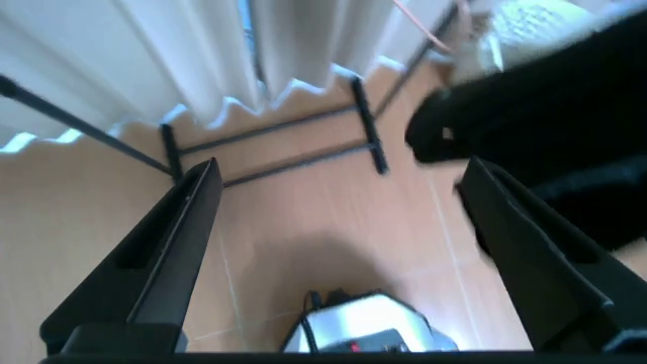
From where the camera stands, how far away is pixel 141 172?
49.31 inches

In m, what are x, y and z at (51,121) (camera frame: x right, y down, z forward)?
(-0.898, -0.199, 1.095)

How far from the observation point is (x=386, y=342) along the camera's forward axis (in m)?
0.967

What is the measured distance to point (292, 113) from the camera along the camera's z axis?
4.341 feet

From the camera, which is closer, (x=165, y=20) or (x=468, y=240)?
(x=165, y=20)

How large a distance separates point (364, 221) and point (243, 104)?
648 millimetres

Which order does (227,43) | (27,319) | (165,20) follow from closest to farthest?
(165,20), (227,43), (27,319)

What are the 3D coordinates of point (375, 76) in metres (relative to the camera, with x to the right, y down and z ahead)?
(0.228, -0.437, 1.377)

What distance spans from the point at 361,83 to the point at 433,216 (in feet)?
1.979

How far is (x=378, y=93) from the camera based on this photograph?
1366 mm

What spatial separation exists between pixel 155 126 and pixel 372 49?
0.848 meters

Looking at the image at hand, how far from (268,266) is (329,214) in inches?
11.66

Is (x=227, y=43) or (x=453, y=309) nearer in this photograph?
(x=227, y=43)

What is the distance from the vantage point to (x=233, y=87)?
45.76 inches

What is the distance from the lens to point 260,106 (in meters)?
1.273

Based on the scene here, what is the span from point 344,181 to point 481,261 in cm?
62.2

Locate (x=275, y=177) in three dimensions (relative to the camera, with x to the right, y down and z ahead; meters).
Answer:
(-0.173, -0.016, 1.277)

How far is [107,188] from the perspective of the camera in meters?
1.235

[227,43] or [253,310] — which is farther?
[253,310]

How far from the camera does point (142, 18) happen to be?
66.8 cm

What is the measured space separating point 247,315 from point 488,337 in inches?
35.86

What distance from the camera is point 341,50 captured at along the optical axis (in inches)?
47.18

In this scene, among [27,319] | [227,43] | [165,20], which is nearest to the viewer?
[165,20]
